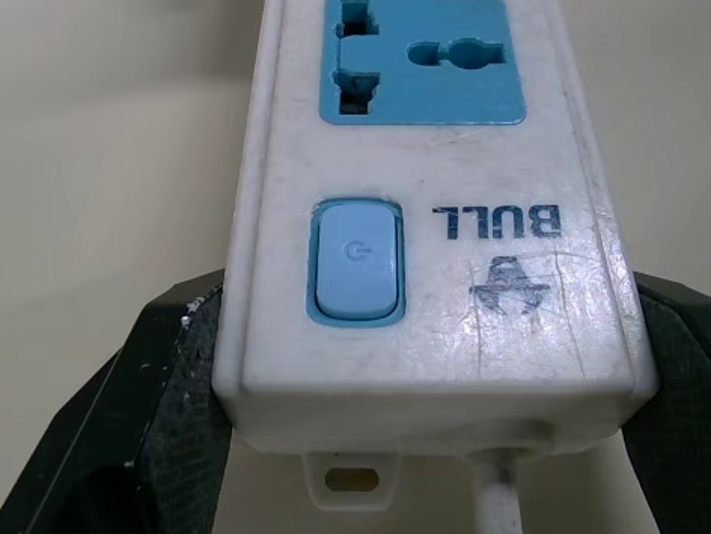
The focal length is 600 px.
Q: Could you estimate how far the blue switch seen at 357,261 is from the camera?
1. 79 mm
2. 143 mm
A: 1. 79 mm
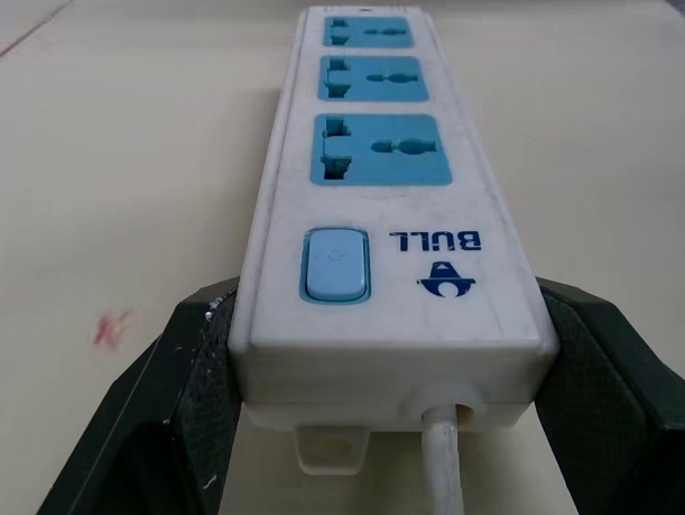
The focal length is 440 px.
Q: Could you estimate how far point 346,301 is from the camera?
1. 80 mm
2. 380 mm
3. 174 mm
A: 1. 80 mm
